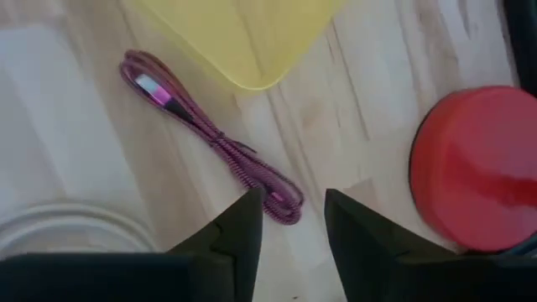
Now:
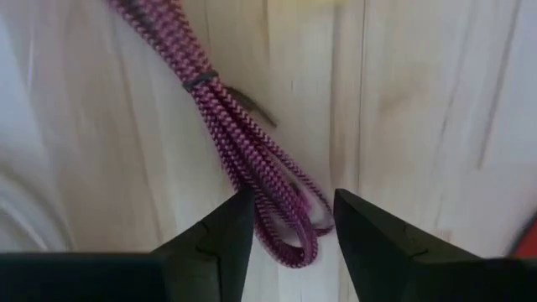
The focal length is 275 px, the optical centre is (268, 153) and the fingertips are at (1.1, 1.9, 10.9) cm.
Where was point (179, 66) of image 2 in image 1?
[207, 134]
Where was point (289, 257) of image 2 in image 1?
[283, 219]
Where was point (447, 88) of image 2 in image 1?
[331, 103]
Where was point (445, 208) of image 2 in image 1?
[361, 167]
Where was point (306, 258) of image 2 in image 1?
[294, 219]
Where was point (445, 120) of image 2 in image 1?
[338, 121]
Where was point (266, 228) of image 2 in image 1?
[268, 207]
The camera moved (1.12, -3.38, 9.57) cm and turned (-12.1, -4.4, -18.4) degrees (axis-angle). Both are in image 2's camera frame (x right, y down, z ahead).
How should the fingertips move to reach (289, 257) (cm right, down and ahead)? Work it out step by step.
Match in image 1: (283, 219)
Lens distortion: small
Without the rotation = (283, 219) rotated by (12.1, 4.4, 18.4) degrees = (291, 165)
Disparity in y = 165 - 257 = -92 px
Pixels from centre = 165 - 153 = 12 px
Depth = (focal length * move down - pixels from centre * move ahead) / disparity = (275 * (-3.38) - 12 * 9.57) / (-92) = (-929.5 - 114.84) / (-92) = -1044.34 / (-92) = 11.4 cm
Right of the camera = (x - centre x) * depth / focal length = (289 - 268) * 11.4 / 275 = 0.9 cm
Down from the camera = (y - centre y) * depth / focal length = (257 - 153) * 11.4 / 275 = 4.3 cm
Offset = (right, down, depth) - fingertips = (0.9, 4.3, 11.4) - (1.1, 1.9, 10.9) = (-0.2, 2.4, 0.5) cm
If I closed now, would that point be between the fingertips? no
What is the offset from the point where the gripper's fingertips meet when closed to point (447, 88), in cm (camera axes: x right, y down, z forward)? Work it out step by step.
Match in image 1: (331, 103)
Lens distortion: small
Without the rotation = (331, 103) rotated by (12.1, 4.4, 18.4) degrees = (381, 67)
Disparity in x = 381 - 447 = -66 px
Pixels from centre = 381 - 268 = 113 px
Depth = (focal length * move right - pixels from centre * move ahead) / disparity = (275 * 1.12 - 113 * 9.57) / (-66) = (308 - 1081.41) / (-66) = -773.41 / (-66) = 11.7 cm
Right of the camera = (x - centre x) * depth / focal length = (447 - 268) * 11.7 / 275 = 7.6 cm
Down from the camera = (y - centre y) * depth / focal length = (88 - 153) * 11.7 / 275 = -2.8 cm
Offset = (right, down, depth) - fingertips = (7.6, -2.8, 11.7) - (1.1, 1.9, 10.9) = (6.5, -4.7, 0.8) cm
If I closed now, would that point be between the fingertips? no
